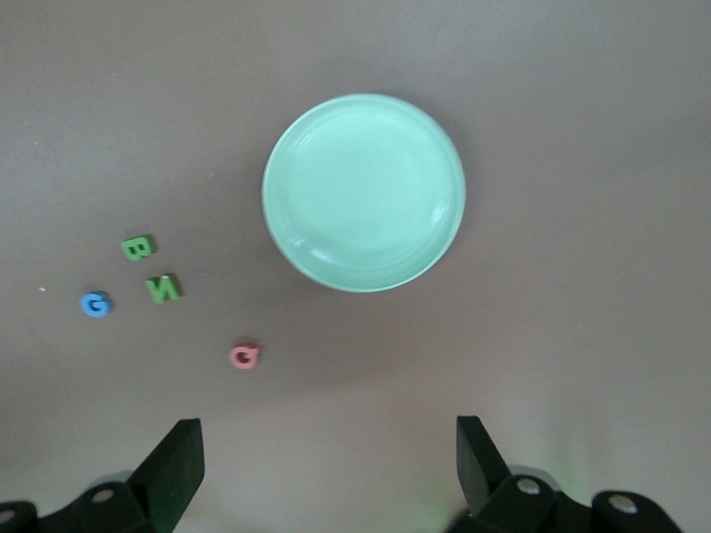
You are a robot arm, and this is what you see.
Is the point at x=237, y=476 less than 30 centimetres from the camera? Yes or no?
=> No
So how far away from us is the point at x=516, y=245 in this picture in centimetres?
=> 46.3 centimetres
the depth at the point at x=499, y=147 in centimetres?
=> 42.5 centimetres
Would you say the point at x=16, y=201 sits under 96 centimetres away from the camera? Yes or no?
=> Yes
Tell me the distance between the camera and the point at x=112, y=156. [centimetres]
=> 44.9 centimetres
